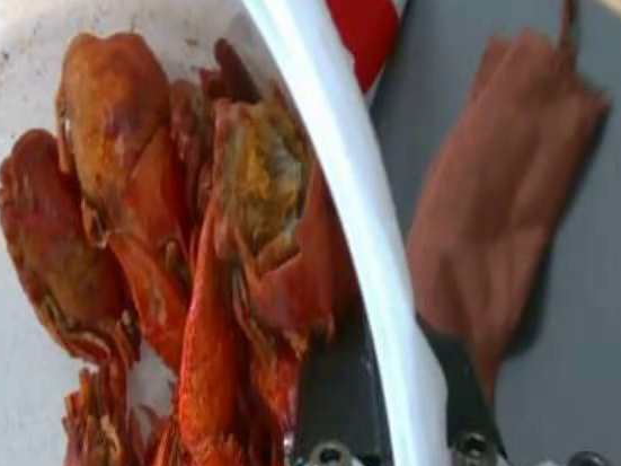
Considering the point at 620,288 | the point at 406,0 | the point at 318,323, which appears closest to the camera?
the point at 318,323

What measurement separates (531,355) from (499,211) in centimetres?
6.5

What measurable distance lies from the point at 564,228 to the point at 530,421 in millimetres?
81

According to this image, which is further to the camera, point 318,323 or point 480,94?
point 480,94

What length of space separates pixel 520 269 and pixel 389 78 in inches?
7.79

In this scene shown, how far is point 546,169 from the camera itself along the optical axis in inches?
11.67

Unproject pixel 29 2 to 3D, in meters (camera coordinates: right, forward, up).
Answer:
(-0.078, 0.161, 0.048)

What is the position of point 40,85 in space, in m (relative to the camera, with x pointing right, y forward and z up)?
(-0.080, 0.170, 0.033)

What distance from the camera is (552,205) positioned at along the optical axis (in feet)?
0.97

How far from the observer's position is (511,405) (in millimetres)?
305

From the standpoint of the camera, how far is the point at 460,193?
1.095ft

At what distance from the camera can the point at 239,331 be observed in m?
0.13

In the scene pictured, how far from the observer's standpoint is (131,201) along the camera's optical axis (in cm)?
14.5

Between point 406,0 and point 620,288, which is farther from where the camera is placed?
point 406,0

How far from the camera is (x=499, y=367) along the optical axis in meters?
0.32

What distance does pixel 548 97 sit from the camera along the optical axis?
30.2cm

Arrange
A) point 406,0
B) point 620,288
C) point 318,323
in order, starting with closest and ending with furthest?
1. point 318,323
2. point 620,288
3. point 406,0

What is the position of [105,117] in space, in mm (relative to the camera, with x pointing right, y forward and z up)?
(-52, 146, 22)

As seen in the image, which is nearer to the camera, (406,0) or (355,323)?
(355,323)

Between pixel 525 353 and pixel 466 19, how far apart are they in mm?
184

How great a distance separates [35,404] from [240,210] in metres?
0.10

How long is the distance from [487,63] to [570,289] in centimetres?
12.2

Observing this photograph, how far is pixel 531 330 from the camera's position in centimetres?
30.2
